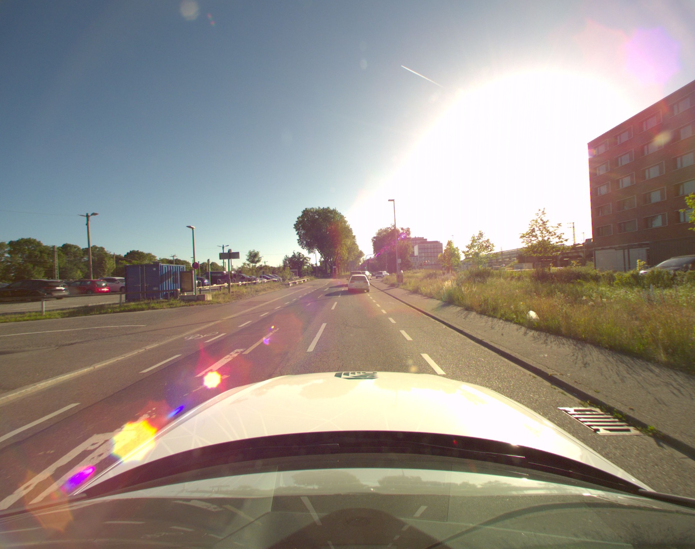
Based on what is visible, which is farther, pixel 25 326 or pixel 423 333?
pixel 25 326

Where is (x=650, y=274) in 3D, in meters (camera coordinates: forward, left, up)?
(12.51, -14.32, -0.09)

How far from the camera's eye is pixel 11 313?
42.9 feet

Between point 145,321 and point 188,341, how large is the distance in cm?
500

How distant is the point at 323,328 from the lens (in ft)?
24.5

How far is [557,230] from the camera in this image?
17981 mm

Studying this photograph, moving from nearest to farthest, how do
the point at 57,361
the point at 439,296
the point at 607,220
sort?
the point at 57,361
the point at 439,296
the point at 607,220

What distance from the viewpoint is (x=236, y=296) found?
19.3 m

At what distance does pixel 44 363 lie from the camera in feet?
17.8

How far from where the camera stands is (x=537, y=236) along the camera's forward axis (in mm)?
18235

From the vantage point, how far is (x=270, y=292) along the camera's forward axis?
2499 cm

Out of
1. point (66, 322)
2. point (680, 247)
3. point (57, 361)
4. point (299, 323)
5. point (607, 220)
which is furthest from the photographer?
point (607, 220)

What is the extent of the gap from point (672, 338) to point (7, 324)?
19620 mm

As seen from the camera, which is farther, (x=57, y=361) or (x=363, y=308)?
(x=363, y=308)

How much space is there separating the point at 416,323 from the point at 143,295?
1682cm

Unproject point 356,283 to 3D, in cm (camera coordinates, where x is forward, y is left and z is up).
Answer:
(2066, -34, -81)

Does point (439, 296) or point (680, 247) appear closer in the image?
point (439, 296)

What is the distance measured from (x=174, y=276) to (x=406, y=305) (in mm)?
15215

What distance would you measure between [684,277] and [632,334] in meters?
11.1

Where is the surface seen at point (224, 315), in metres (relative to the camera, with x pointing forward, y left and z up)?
(11.91, 5.85, -1.94)

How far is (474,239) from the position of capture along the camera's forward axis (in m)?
28.3

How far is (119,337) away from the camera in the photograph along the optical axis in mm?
7724

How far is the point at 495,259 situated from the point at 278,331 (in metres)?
27.0
